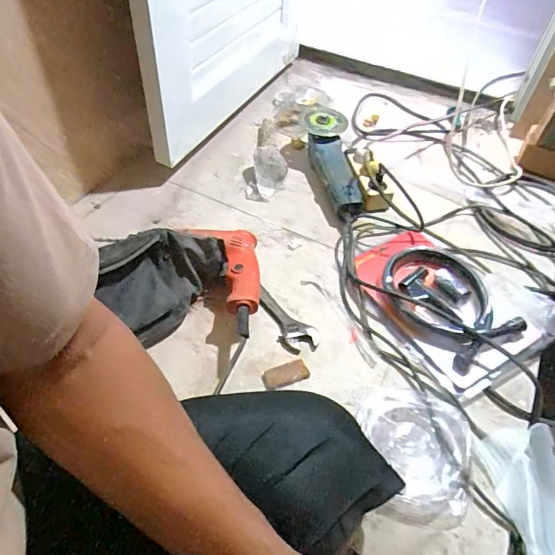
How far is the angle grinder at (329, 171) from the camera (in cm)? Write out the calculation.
Opposite edges: (321, 106), (343, 221)
True size ~ 23.8 cm
Apparent size = sqrt((343 - 321)**2 + (221 - 106)**2) = 117 px
Focal length ~ 440 px
Depth = focal length * true size / apparent size = 440 * 23.8 / 117 = 89.5 cm
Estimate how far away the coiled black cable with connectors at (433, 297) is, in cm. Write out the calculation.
Opposite edges: (382, 275), (497, 334)
True size ~ 20.7 cm
Apparent size = sqrt((497 - 382)**2 + (334 - 275)**2) = 129 px
Depth = focal length * true size / apparent size = 440 * 20.7 / 129 = 70.6 cm
